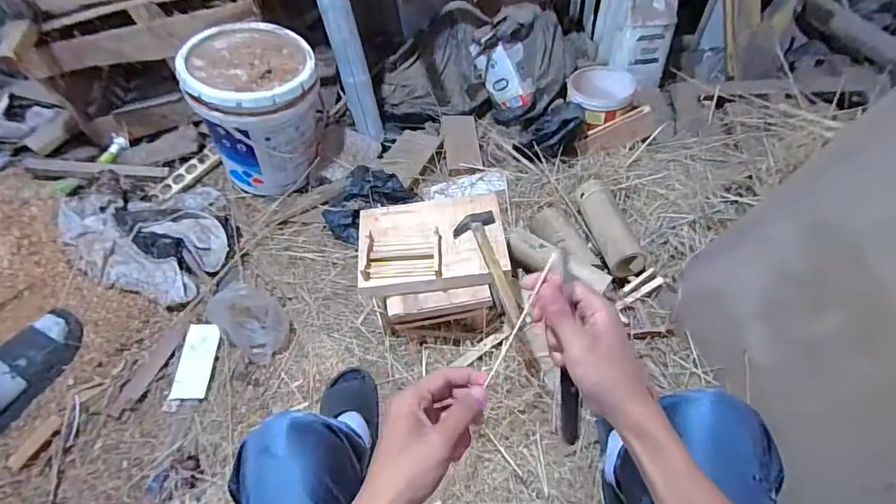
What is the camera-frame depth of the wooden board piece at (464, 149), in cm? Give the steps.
Edge pixels: (454, 115), (465, 174)
Physical size parallel to the image plane ≈ 17.7 cm
Size in the image = √((465 − 454)² + (174 − 115)²) = 60 px
Focal length ≈ 460 px
Distance = focal length × physical size ÷ size in the image = 460 × 17.7 ÷ 60 = 135.7 cm
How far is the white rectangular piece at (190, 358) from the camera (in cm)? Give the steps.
Edge pixels: (207, 324), (185, 399)
Physical size parallel to the image plane ≈ 17.0 cm
Size in the image = √((207 − 185)² + (399 − 324)²) = 78 px
Distance = focal length × physical size ÷ size in the image = 460 × 17.0 ÷ 78 = 100.3 cm
